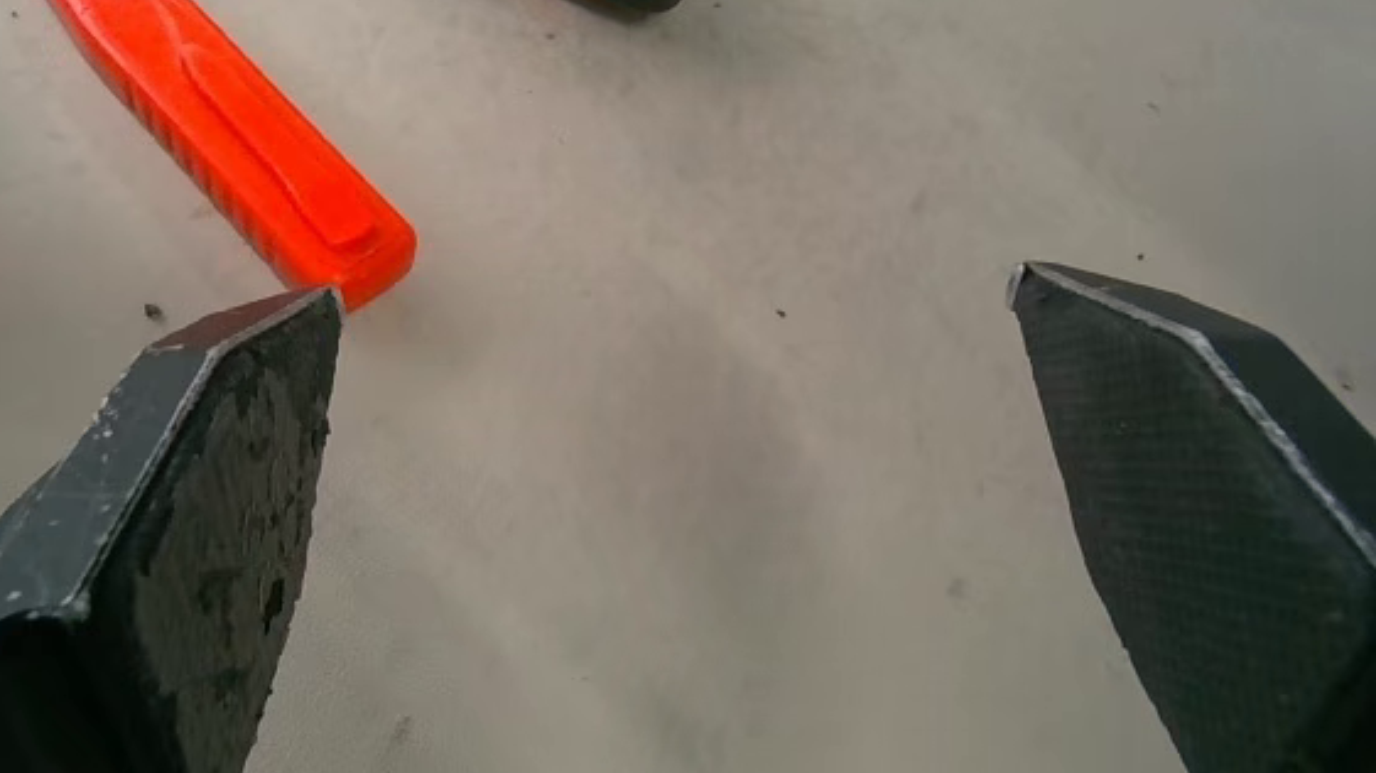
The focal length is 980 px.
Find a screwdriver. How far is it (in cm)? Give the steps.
Pixel: (266, 165)
Endpoints: (105, 79), (189, 0)
Apparent size = sqrt((189 - 105)^2 + (79 - 0)^2) = 115 px
Real size: about 1.7 cm
Depth = focal length * real size / apparent size = 980 * 1.7 / 115 = 14.5 cm
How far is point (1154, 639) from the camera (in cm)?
7.6
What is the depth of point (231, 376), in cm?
7.2
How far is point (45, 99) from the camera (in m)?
0.137
